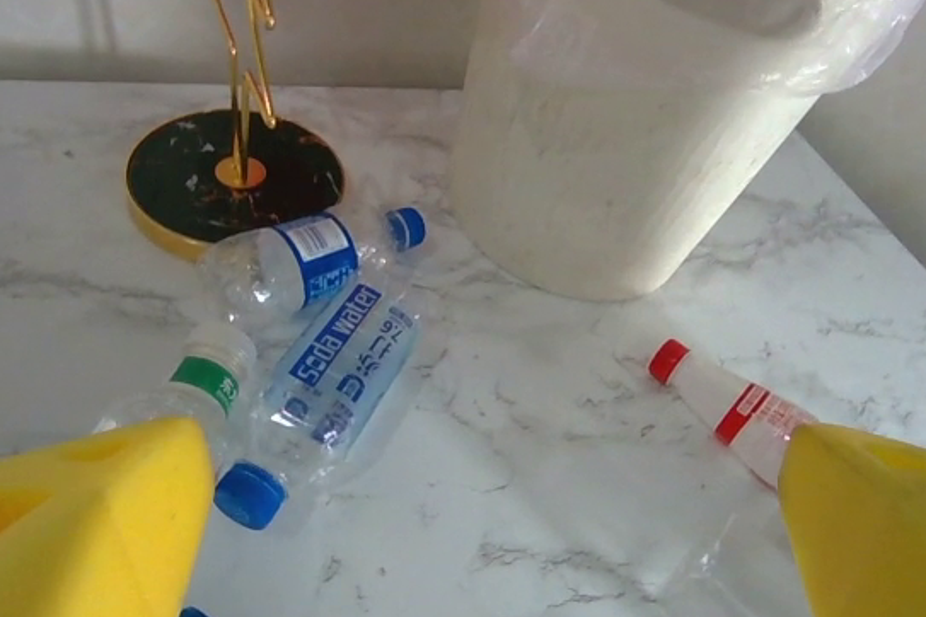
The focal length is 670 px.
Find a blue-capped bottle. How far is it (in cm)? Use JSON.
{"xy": [261, 275], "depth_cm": 40.3}
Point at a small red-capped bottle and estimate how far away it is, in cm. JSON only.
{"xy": [747, 416], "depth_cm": 43.7}
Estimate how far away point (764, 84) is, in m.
0.366
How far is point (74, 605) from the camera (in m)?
0.067
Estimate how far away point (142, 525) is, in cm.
7.9
